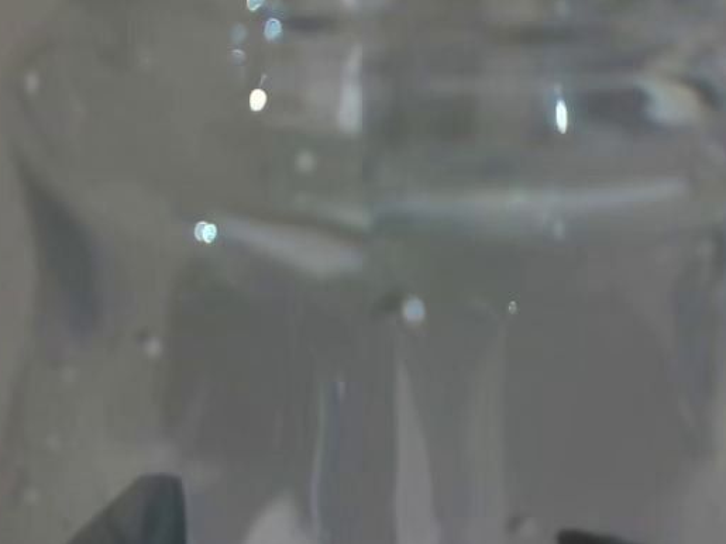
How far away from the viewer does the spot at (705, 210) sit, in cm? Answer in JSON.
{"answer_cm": 25.9}
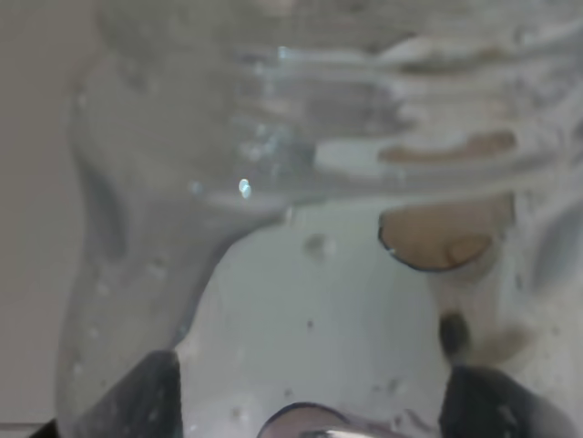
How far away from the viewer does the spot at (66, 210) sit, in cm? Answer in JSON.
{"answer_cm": 28.8}
